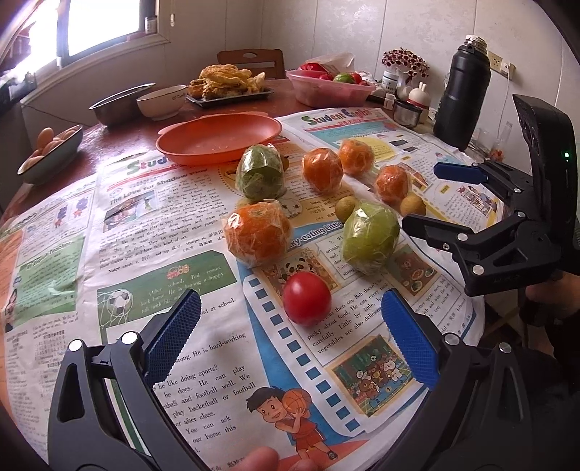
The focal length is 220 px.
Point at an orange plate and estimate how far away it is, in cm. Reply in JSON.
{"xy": [210, 139], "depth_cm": 27.7}
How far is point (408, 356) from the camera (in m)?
0.074
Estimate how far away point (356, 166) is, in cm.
21.9
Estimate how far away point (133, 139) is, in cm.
30.3
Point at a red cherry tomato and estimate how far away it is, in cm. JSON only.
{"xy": [307, 298], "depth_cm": 10.8}
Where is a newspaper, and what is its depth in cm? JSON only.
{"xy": [472, 207], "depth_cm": 22.8}
